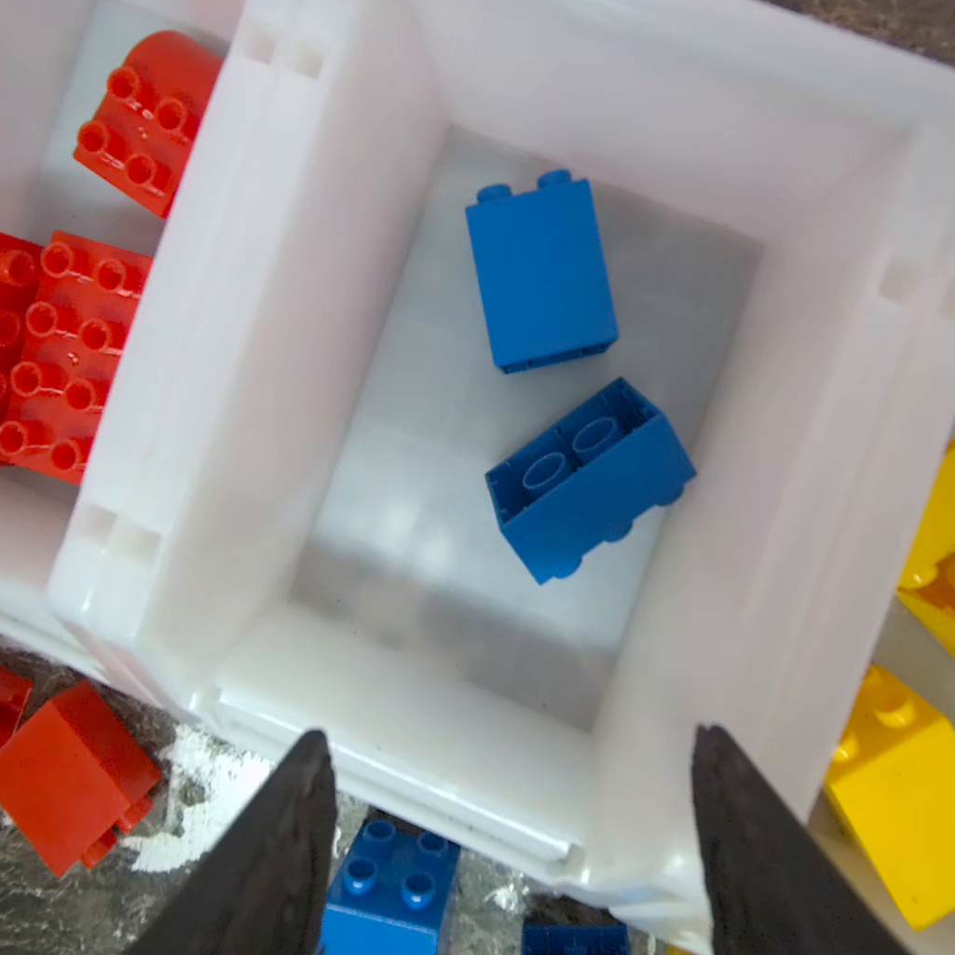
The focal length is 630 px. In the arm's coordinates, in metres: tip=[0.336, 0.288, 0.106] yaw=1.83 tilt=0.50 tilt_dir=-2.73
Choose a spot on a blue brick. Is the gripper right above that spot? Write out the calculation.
Blue brick: pixel (393, 885)
Spot straight below the gripper: (529, 596)
Gap right in the picture ≈ -0.037 m
Gap up in the picture ≈ -0.069 m
Picture right, in the arm's axes = (cos(yaw), sin(yaw)) = (cos(1.83), sin(1.83)) = (-0.256, 0.967)
Picture up, in the arm's axes = (-sin(yaw), cos(yaw)) = (-0.967, -0.256)
Move = gap right · picture right + gap up · picture up = -0.037 · (-0.256, 0.967) + (-0.069) · (-0.967, -0.256) = (0.076, -0.018) m
Target = tip + move = (0.336, 0.288) + (0.076, -0.018) = (0.412, 0.270) m
Distance to move = √(0.076² + (-0.018)²) = 0.078 m
Lined up (within 0.02 m)? 0.078 ≥ 0.02, so no
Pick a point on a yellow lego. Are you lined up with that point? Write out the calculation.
Yellow lego: pixel (908, 792)
Spot straight below the gripper: (529, 596)
Gap right in the picture ≈ 0.091 m
Gap up in the picture ≈ -0.035 m
Picture right, in the arm's axes = (cos(yaw), sin(yaw)) = (cos(1.83), sin(1.83)) = (-0.256, 0.967)
Picture up, in the arm's axes = (-sin(yaw), cos(yaw)) = (-0.967, -0.256)
Move = gap right · picture right + gap up · picture up = 0.091 · (-0.256, 0.967) + (-0.035) · (-0.967, -0.256) = (0.011, 0.097) m
Target = tip + move = (0.336, 0.288) + (0.011, 0.097) = (0.347, 0.385) m
Distance to move = √(0.011² + 0.097²) = 0.098 m
Lined up (within 0.02 m)? 0.098 ≥ 0.02, so no
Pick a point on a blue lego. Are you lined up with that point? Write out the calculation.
Blue lego: pixel (536, 237)
Spot straight below the gripper: (529, 596)
Gap right in the picture ≈ 0.003 m
Gap up in the picture ≈ 0.091 m
Picture right, in the arm's axes = (cos(yaw), sin(yaw)) = (cos(1.83), sin(1.83)) = (-0.256, 0.967)
Picture up, in the arm's axes = (-sin(yaw), cos(yaw)) = (-0.967, -0.256)
Move = gap right · picture right + gap up · picture up = 0.003 · (-0.256, 0.967) + 0.091 · (-0.967, -0.256) = (-0.089, -0.020) m
Target = tip + move = (0.336, 0.288) + (-0.089, -0.020) = (0.247, 0.268) m
Distance to move = √((-0.089)² + (-0.020)²) = 0.091 m
Lined up (within 0.02 m)? 0.091 ≥ 0.02, so no
